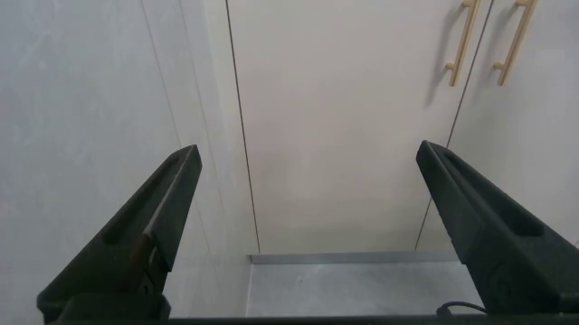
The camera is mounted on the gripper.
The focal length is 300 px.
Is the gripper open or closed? It is open.
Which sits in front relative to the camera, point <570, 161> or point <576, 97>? I'd say point <576, 97>.
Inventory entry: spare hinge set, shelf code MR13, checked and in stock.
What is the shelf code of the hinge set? The shelf code of the hinge set is MR13.
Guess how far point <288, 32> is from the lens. Somewhere near 0.441 metres.
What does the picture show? A dark gripper with two open fingers is in front of pale cabinet doors with gold-coloured bar handles, beside a light grey wall or panel.
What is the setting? Indoors, in front of pale cabinets
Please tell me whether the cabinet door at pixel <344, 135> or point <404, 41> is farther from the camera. The cabinet door at pixel <344, 135> is further away.
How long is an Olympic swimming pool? 50 metres
